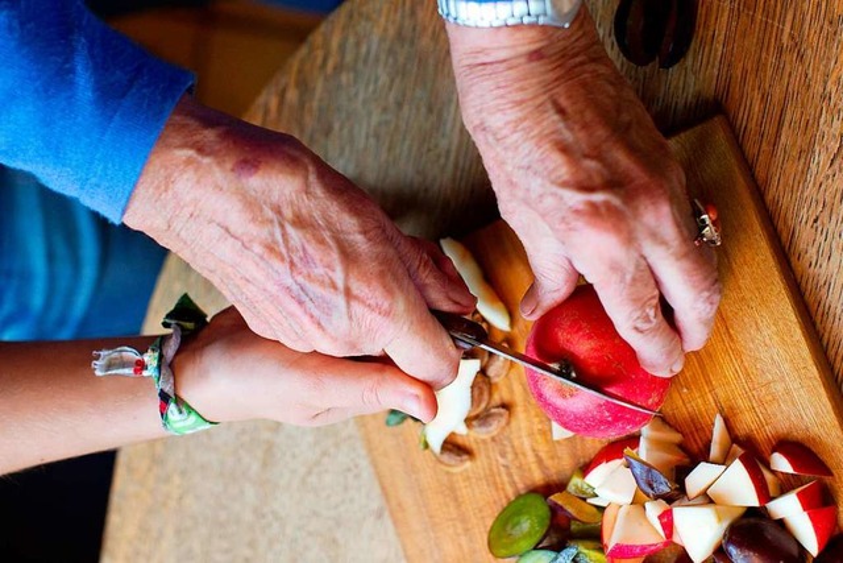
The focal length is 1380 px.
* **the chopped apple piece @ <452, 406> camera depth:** 81 cm.
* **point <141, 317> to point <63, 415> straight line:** 21 cm.
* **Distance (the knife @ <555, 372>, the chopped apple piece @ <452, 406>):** 12 cm.
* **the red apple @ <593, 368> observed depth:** 70 cm.
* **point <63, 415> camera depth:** 80 cm.
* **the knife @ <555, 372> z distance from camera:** 70 cm.
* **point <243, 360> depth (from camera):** 75 cm.
